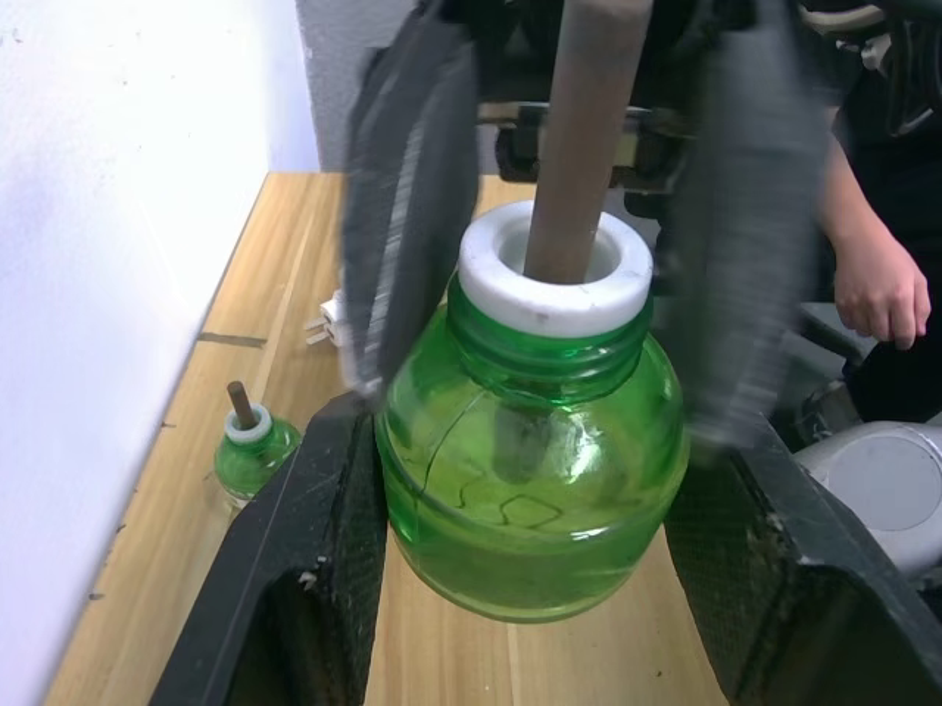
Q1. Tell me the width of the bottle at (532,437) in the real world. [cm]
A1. ~3.6 centimeters

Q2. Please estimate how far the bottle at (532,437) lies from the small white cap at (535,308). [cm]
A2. ~1.5 centimeters

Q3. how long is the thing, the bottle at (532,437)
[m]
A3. ~0.053 meters

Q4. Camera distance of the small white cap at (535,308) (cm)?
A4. ~5.9 centimeters

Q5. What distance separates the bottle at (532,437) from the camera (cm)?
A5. ~6.5 centimeters

